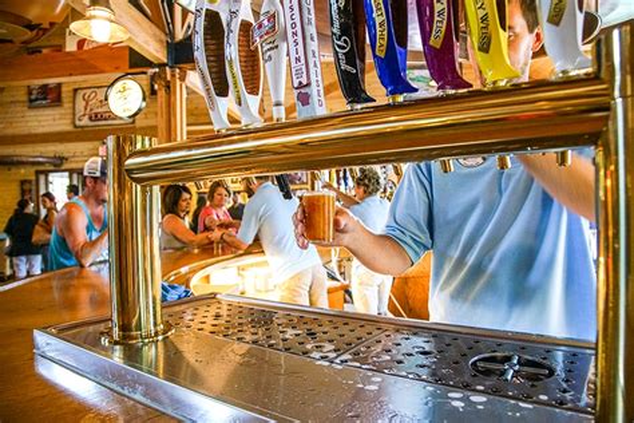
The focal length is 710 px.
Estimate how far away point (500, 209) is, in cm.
183.4
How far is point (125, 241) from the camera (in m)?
1.280
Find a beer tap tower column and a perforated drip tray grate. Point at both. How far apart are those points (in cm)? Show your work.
Beer tap tower column: at (134, 250), depth ≈ 128.3 cm
Perforated drip tray grate: at (403, 352), depth ≈ 120.1 cm
Gap across the image ≈ 50.4 cm
Depth gap = 128.3 - 120.1 = 8.2 cm
Total distance = sqrt(gap across the image^2 + depth gap^2) = sqrt(50.4^2 + 8.2^2) = 51.1 cm
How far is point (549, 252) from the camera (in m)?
1.780
